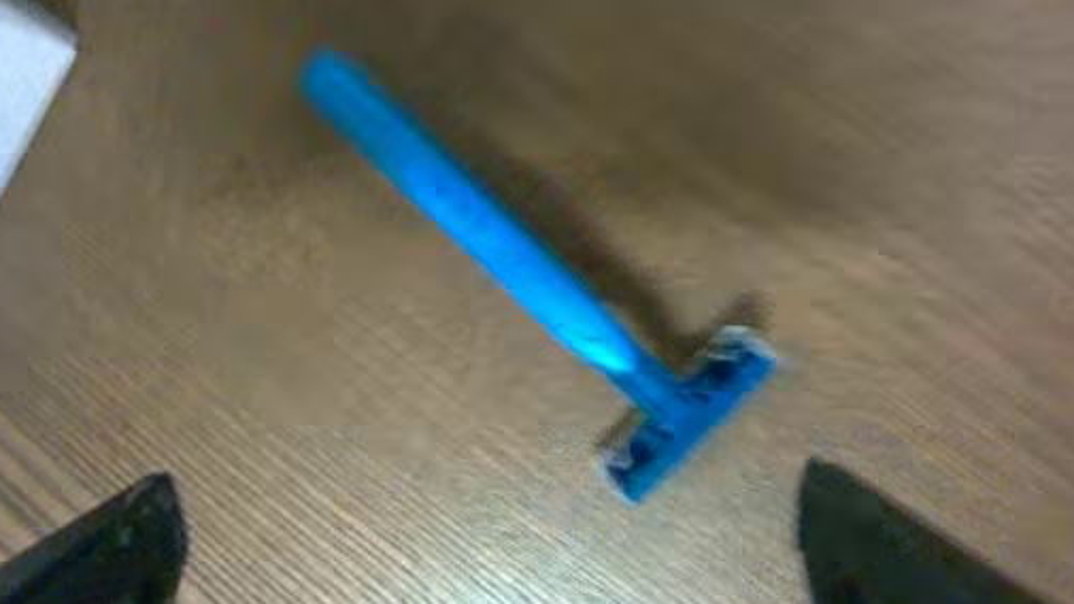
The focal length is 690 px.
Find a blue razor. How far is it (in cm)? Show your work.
Pixel: (685, 405)
Opposite edges: (339, 54), (707, 432)
Span in pixels = sqrt((707 - 339)^2 + (432 - 54)^2) = 528 px
True span ≈ 11.2 cm
Distance = focal length * true span / span in pixels = 690 * 11.2 / 528 = 14.6 cm
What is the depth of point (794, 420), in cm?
14.5
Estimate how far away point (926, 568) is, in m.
0.067
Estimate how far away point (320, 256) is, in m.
0.156
